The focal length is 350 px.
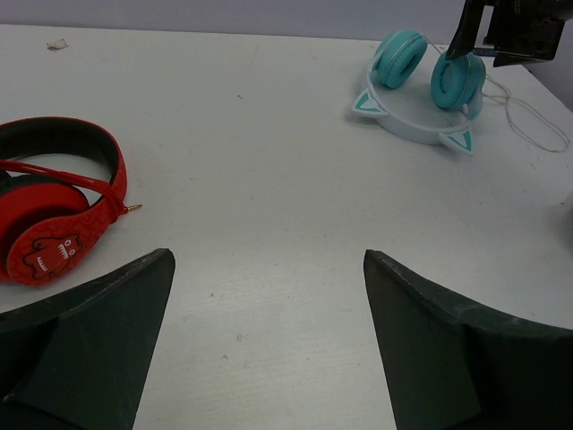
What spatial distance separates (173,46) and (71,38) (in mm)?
143

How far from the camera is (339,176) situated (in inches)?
16.84

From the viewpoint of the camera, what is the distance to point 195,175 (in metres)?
0.39

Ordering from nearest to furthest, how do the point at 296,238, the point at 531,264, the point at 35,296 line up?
1. the point at 35,296
2. the point at 296,238
3. the point at 531,264

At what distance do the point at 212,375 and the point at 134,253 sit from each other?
0.13 metres

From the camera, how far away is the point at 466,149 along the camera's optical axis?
1.516ft

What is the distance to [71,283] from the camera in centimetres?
29.9

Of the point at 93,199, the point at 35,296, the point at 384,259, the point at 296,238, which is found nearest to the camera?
the point at 384,259

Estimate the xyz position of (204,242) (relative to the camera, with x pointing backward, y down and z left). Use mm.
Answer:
(-345, 23, 74)

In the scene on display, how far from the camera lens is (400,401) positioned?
0.11m

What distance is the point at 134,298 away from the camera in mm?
113

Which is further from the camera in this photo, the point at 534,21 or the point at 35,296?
the point at 534,21

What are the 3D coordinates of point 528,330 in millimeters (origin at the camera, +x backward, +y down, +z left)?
(-66, 21, -47)

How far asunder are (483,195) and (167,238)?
1.281 feet

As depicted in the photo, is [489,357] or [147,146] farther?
[147,146]

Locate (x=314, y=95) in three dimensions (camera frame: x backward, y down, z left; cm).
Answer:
(-51.7, -18.1, -5.1)

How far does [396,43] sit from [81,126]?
1.435 feet

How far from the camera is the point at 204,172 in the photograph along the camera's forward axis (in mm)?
397

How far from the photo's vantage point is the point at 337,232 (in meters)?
0.38

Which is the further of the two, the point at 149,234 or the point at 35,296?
the point at 149,234

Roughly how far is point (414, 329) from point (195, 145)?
0.37 meters

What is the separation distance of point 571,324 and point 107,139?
0.51 metres

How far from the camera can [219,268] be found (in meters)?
0.33
